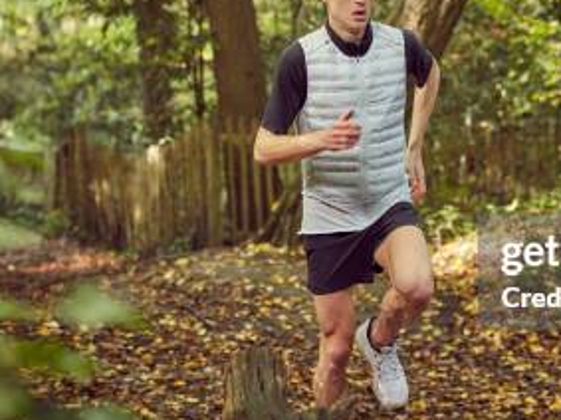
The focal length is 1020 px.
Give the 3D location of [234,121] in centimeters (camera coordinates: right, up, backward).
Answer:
(-52, 101, -1171)

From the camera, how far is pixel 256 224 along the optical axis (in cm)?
1179

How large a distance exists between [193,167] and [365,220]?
776cm

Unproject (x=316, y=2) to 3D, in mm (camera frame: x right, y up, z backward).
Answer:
(574, 3355, -16360)

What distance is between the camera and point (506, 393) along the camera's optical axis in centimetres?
693

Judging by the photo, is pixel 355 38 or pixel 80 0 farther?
pixel 80 0

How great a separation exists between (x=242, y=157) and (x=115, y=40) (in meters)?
4.43

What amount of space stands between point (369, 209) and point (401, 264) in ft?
1.05

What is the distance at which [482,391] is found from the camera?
6978 mm

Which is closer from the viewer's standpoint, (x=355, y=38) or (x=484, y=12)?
(x=355, y=38)

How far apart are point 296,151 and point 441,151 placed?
9.06 meters

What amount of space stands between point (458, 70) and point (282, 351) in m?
9.97

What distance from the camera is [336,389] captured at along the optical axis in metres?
4.73

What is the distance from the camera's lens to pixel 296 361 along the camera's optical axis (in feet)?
24.8

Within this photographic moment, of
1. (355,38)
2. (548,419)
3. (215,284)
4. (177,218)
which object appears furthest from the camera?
(177,218)

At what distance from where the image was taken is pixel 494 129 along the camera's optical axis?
1314 centimetres

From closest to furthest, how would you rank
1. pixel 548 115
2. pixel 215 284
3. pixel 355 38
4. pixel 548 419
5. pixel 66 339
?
1. pixel 355 38
2. pixel 548 419
3. pixel 66 339
4. pixel 215 284
5. pixel 548 115

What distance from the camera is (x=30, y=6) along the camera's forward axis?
73.2ft

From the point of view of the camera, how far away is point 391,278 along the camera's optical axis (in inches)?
175

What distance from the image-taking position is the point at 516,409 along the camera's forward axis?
21.7ft

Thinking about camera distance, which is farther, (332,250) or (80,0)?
(80,0)

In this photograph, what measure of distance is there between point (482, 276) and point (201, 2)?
6.49m

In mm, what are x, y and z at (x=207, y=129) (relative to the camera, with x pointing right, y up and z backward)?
(-844, 934, -11902)
